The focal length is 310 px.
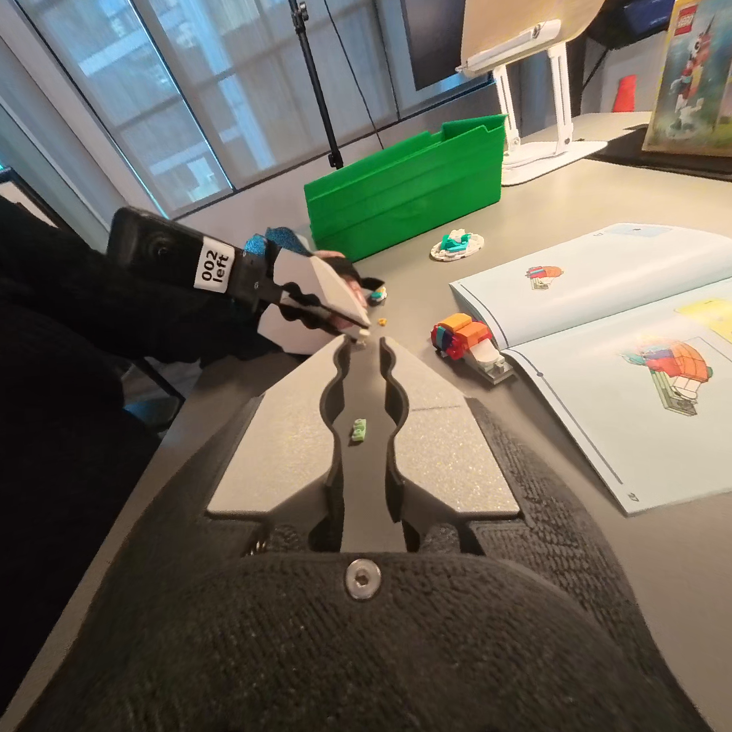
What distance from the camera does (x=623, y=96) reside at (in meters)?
1.12

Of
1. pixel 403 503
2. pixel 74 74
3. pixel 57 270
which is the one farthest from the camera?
pixel 74 74

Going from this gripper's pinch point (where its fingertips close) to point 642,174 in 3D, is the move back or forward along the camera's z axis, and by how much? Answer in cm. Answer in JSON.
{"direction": "forward", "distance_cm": 21.5}

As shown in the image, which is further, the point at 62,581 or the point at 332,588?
the point at 62,581

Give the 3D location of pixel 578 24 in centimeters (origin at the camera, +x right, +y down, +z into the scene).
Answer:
(25.2, -40.4, 36.3)

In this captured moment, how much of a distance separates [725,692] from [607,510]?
2.16 inches

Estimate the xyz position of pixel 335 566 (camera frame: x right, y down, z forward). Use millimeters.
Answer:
(-5, 34, 52)

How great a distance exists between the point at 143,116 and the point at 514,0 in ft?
10.36

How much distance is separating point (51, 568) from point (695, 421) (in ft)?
1.24

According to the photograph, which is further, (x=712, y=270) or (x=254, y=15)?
(x=254, y=15)

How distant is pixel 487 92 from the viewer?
234.1 cm

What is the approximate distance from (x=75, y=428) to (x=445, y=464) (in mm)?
319

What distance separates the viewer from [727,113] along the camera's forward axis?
1.036ft

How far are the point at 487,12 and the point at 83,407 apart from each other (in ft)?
2.62

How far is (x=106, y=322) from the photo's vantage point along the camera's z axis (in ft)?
1.13

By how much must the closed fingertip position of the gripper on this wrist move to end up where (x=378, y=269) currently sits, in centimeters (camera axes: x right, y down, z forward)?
(1.8, -11.9, 26.8)

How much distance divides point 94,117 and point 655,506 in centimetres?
379.1

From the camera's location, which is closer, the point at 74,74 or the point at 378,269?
the point at 378,269

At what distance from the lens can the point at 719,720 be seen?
0.09 meters

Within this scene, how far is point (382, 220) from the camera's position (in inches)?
17.26

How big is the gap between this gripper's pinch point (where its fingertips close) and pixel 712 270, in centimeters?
24.9

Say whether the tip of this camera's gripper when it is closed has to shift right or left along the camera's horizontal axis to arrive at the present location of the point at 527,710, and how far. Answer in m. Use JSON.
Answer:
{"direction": "right", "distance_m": 0.020}

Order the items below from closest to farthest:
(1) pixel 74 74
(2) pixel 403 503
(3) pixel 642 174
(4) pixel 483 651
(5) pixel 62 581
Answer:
1. (4) pixel 483 651
2. (2) pixel 403 503
3. (5) pixel 62 581
4. (3) pixel 642 174
5. (1) pixel 74 74

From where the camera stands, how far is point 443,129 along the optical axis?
557 mm

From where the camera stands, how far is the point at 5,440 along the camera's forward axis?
0.21 metres

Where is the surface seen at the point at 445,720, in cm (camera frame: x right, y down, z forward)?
(1.0, 4.3, 3.7)

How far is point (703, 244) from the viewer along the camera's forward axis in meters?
0.22
